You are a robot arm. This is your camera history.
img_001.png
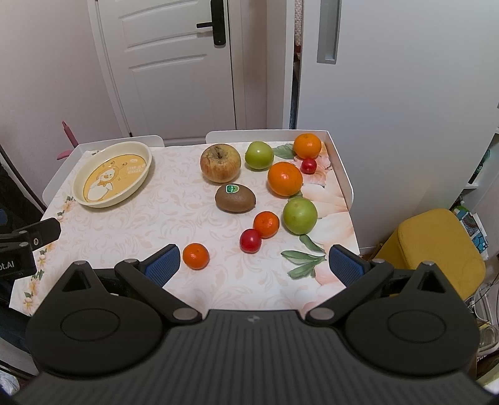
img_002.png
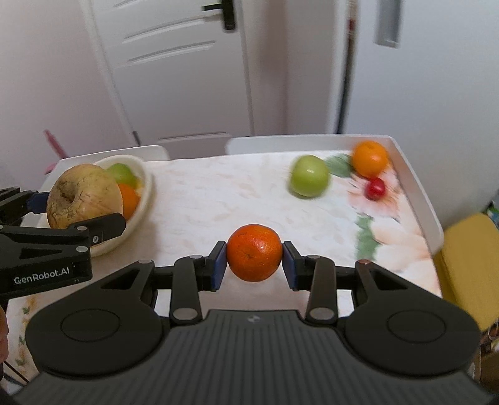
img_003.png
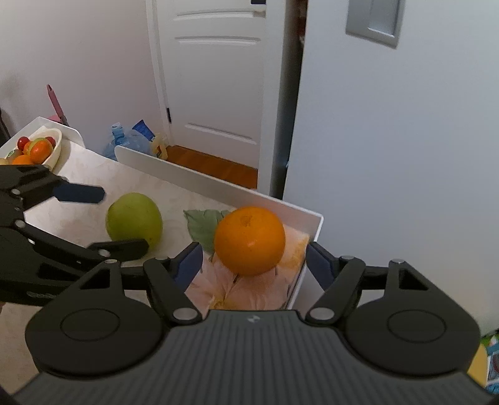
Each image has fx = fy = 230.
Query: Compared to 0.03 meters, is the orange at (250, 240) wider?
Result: yes
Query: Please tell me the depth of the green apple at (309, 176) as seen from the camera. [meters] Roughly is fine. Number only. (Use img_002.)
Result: 0.28
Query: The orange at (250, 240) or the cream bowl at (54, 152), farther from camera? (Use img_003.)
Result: cream bowl
